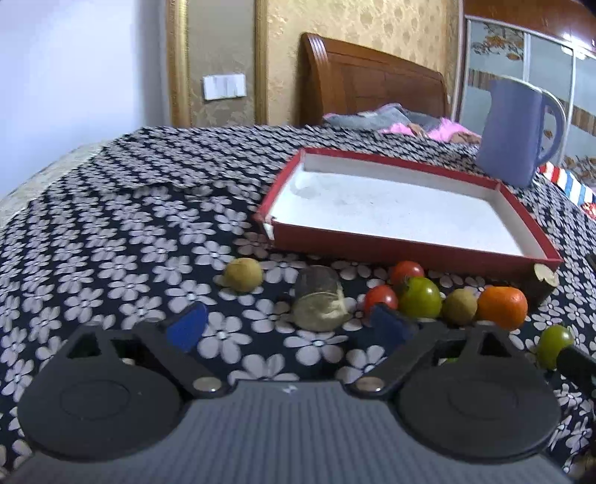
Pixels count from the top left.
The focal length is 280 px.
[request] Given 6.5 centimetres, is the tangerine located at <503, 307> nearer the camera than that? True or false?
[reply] false
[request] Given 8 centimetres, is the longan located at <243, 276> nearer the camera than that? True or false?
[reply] false
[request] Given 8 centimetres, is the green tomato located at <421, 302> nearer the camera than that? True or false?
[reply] false
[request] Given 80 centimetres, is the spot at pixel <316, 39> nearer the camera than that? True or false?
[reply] false
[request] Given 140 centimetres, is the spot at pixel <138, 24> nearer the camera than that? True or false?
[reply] true
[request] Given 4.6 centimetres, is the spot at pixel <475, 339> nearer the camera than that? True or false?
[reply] false
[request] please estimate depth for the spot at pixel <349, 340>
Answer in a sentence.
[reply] Looking through the camera, the spot at pixel <349, 340> is about 16 centimetres away.
